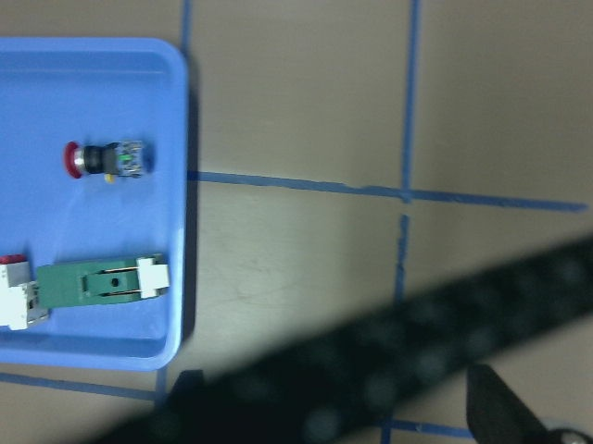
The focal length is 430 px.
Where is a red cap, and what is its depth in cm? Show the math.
Location: (70, 147)
Endpoints: (69, 142), (73, 176)
Size in the image = √((73 - 69)² + (176 - 142)²) = 34 px
Real size ≈ 3.5 cm
Distance = focal length × real size / size in the image = 430 × 3.5 / 34 = 44.3 cm
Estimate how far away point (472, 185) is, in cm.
44.1
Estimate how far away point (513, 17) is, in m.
0.438
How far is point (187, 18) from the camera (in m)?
0.452
